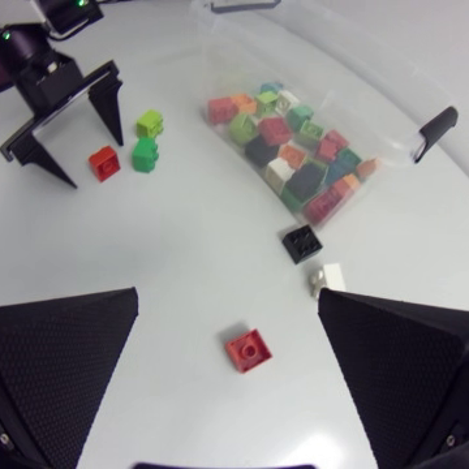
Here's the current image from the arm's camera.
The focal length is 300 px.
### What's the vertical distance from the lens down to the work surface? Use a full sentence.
The camera is 28.9 centimetres above the work surface.

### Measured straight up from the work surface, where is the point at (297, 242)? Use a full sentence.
Measured up from the work surface, the point at (297, 242) is at 1.9 centimetres.

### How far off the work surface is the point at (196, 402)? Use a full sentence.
Measured up from the work surface, the point at (196, 402) is at 0.0 centimetres.

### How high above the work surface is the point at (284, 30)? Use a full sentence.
Relative to the work surface, the height of the point at (284, 30) is 12.1 centimetres.

